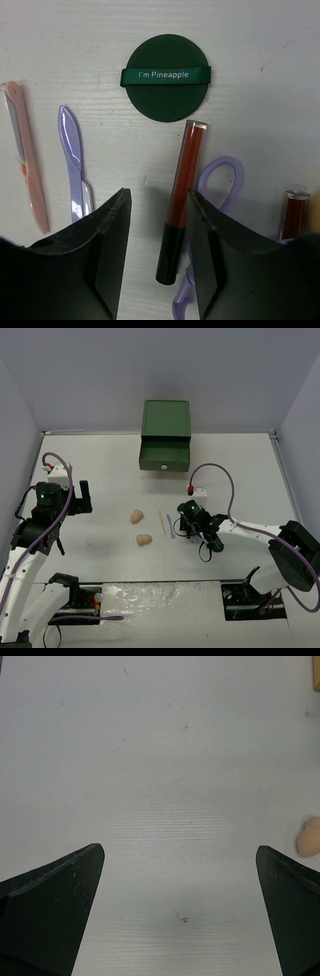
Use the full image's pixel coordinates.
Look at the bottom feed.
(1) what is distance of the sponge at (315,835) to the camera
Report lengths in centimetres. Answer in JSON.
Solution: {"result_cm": 33.5}
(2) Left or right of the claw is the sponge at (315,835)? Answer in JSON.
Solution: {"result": "right"}
